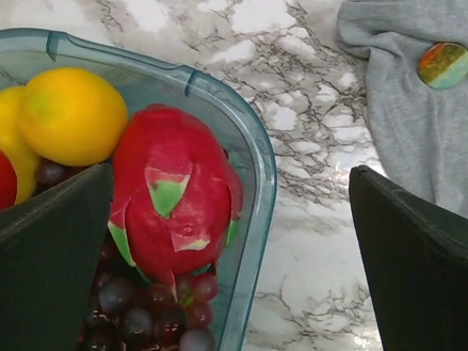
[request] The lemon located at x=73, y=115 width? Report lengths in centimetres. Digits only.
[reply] 7
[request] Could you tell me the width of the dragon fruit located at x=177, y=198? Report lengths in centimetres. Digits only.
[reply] 9
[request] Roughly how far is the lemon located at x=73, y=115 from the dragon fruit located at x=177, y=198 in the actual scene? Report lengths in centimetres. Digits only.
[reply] 8
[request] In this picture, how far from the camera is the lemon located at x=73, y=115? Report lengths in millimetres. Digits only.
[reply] 263
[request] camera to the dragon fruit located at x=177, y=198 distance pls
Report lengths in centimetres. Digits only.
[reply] 26
